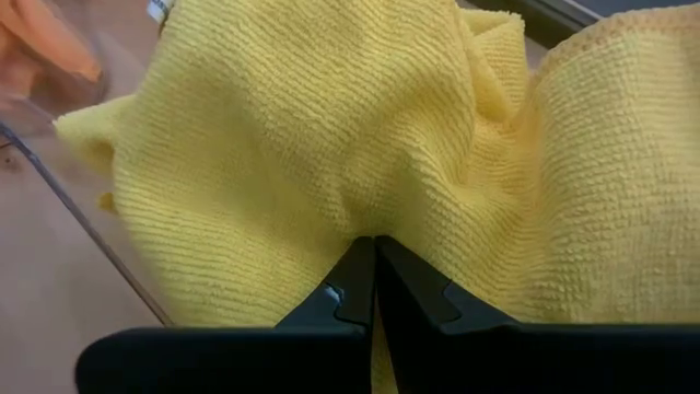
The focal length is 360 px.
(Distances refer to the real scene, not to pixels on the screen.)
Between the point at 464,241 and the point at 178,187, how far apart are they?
0.078m

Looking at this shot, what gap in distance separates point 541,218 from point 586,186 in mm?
13

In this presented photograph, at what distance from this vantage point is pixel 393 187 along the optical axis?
98 millimetres

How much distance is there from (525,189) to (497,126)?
0.077 feet

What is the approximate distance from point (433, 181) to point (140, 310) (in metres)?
0.156

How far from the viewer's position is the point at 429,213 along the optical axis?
95 millimetres

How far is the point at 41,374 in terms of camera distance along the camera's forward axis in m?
0.161

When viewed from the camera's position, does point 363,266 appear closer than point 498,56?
Yes

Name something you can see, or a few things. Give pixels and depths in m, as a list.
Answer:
- yellow towel [283,130]: 0.093 m

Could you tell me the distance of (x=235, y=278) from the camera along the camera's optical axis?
9.3 cm

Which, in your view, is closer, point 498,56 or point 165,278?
point 165,278

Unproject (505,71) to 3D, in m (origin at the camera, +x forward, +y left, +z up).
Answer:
(0.116, -0.051, 0.041)

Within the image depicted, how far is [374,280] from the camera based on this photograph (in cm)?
7.9

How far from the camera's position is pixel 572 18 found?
21.1 centimetres

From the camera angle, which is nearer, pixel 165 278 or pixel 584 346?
pixel 584 346

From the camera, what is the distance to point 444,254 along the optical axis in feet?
0.306

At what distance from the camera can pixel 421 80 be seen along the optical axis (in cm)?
9.3

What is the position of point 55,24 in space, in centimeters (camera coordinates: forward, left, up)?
(20.4, 17.0, 9.9)
